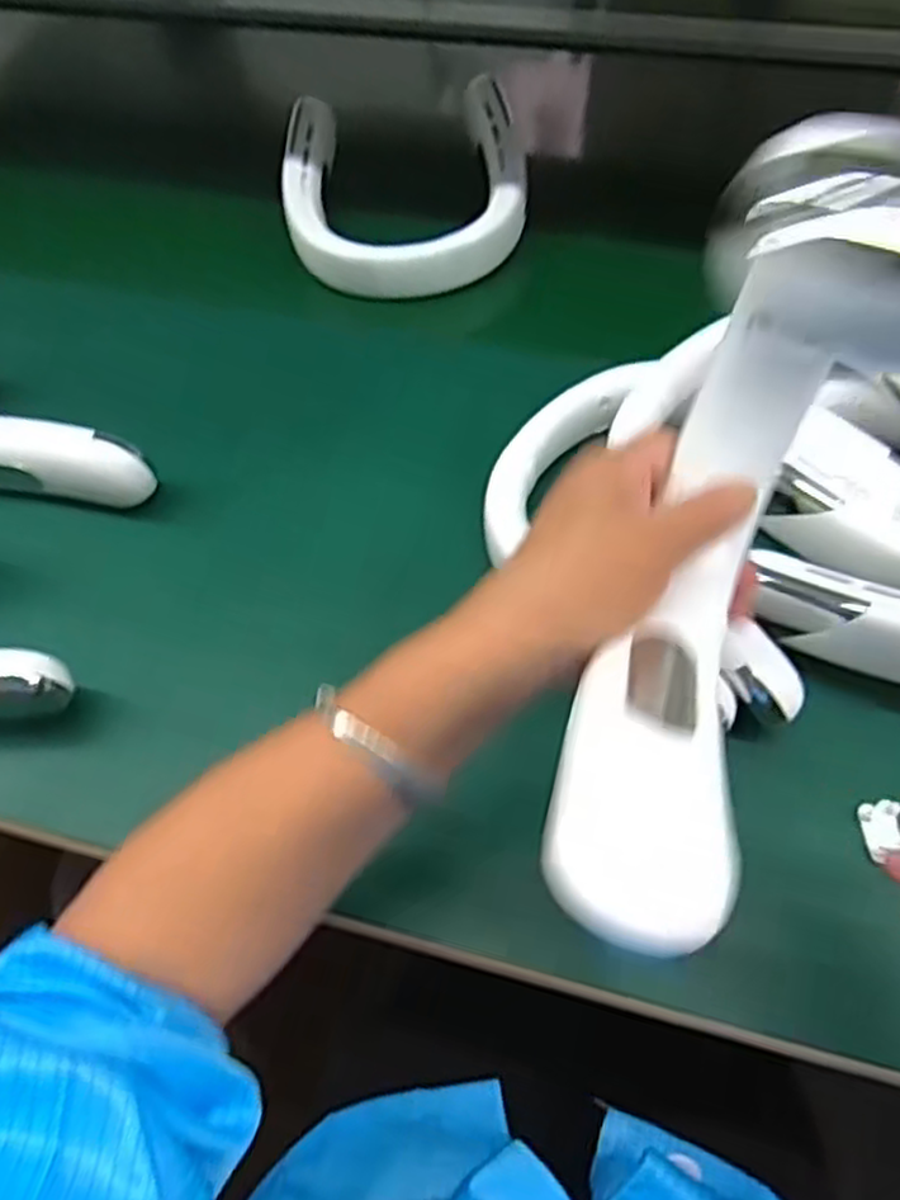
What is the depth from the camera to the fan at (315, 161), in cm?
69.7
